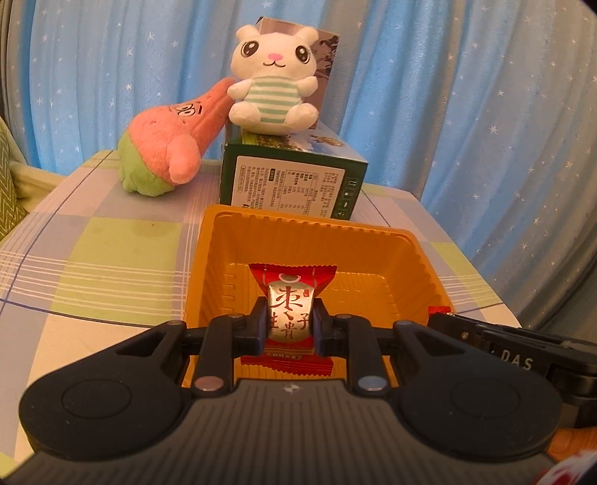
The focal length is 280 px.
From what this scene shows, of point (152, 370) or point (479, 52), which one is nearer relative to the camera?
point (152, 370)

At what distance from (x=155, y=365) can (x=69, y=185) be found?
1.648 feet

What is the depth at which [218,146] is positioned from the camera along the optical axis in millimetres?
550

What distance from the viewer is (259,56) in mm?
316

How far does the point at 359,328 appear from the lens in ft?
0.302

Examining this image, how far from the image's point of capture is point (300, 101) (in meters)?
0.349

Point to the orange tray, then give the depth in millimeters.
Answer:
[392,261], 362 millimeters

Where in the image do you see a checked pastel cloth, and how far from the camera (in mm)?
(93,254), 289 mm

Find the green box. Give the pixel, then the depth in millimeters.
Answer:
[291, 183], 377 millimeters

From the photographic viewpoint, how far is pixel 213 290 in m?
0.256

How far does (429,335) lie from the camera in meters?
0.083

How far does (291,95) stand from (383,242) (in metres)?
0.230

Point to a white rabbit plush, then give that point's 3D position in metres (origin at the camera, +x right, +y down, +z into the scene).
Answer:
[272,82], at (-0.025, -0.203, 0.329)

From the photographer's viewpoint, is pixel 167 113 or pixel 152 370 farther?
pixel 167 113

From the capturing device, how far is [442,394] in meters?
0.050

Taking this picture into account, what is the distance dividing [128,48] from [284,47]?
55.8cm

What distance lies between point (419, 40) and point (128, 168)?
27.47 inches

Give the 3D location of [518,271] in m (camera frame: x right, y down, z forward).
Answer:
(0.905, 0.140, 0.830)

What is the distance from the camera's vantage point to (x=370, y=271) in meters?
0.370

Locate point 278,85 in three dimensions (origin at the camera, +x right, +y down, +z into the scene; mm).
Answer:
(-17, -199, 331)
